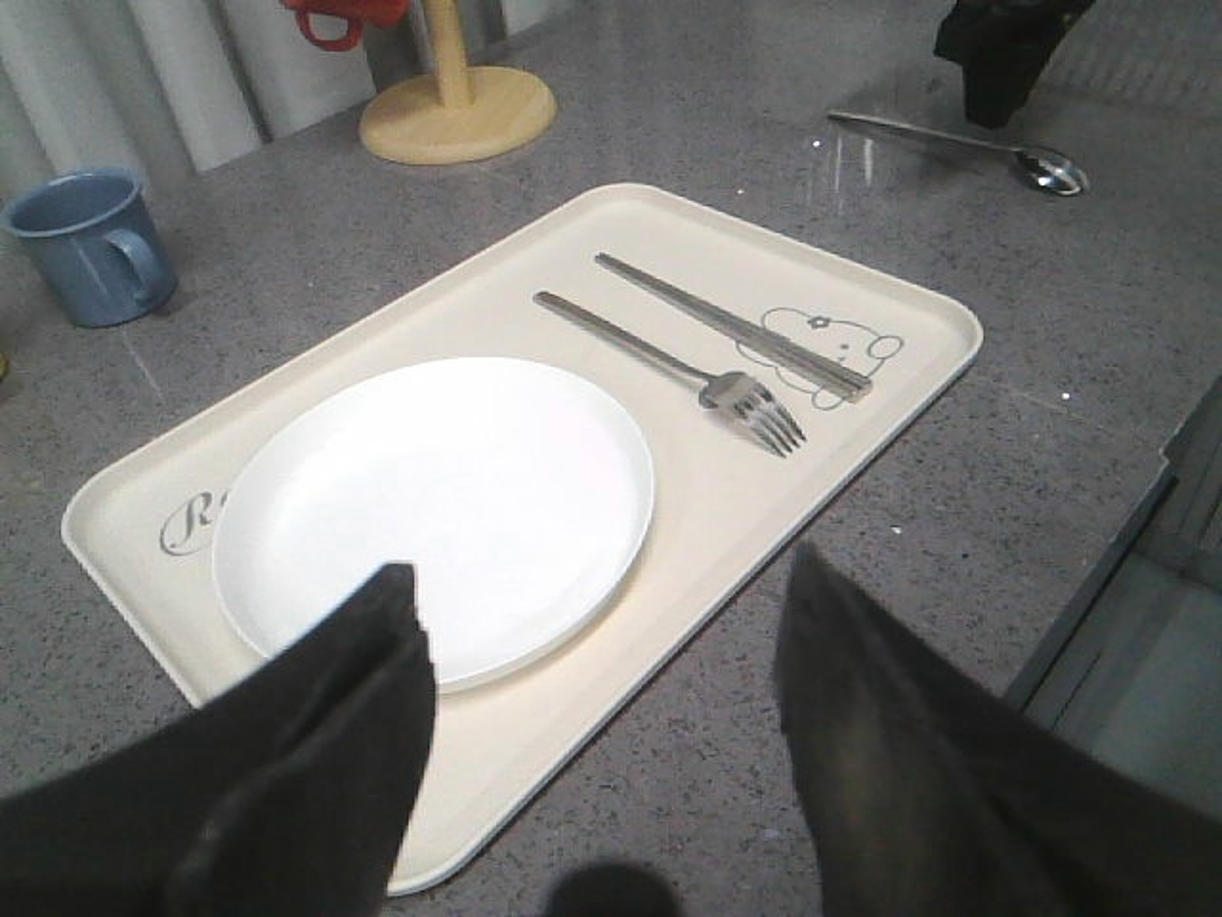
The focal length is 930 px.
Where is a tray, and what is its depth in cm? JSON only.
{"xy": [732, 505], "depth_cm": 39.8}
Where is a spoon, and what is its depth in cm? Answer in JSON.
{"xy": [1045, 170], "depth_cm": 56.3}
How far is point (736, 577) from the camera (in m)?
0.363
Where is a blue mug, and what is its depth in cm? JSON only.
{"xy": [83, 224], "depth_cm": 51.4}
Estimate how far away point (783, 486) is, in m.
0.403
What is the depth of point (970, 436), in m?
0.414
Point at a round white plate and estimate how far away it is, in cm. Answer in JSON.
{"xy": [493, 472], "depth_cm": 42.5}
